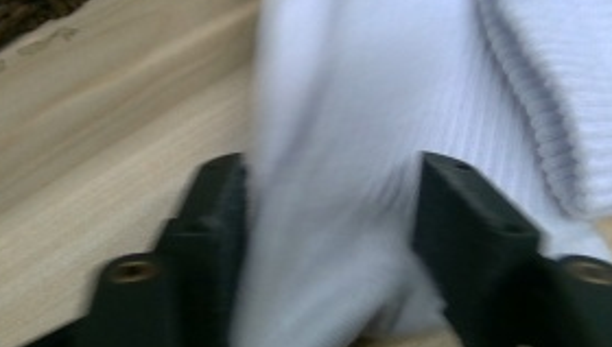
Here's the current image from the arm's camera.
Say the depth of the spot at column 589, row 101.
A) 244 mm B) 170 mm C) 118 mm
C

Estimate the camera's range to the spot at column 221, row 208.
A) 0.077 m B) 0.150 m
A

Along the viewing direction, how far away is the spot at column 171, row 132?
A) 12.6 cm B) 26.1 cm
A

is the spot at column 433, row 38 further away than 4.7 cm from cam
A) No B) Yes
B

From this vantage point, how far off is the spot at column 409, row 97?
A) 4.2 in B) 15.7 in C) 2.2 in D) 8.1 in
A

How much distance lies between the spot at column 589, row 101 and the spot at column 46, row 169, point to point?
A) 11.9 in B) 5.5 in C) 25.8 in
B

